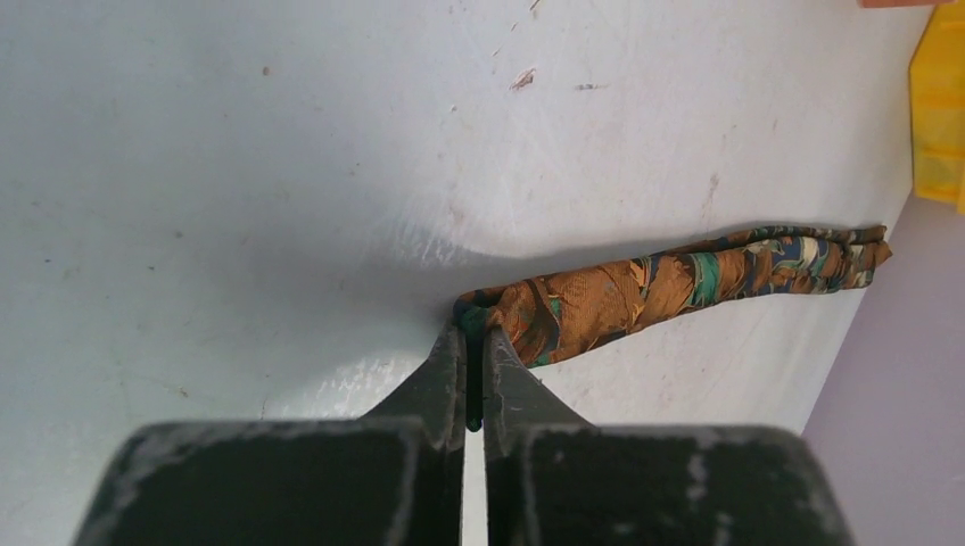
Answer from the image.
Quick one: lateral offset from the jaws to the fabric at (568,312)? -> 3.2 centimeters right, approximately.
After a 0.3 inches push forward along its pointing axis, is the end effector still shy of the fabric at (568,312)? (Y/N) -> Y.
